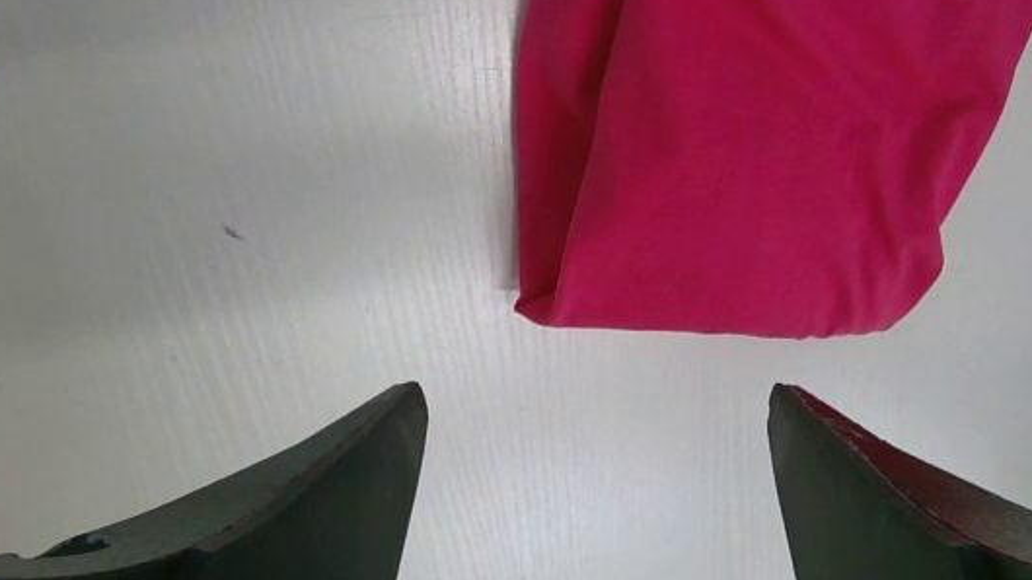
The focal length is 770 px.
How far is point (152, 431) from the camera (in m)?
0.271
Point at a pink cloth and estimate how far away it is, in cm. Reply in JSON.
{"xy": [777, 22], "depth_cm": 24.7}
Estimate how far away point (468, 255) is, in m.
0.290
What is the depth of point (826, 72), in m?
0.264
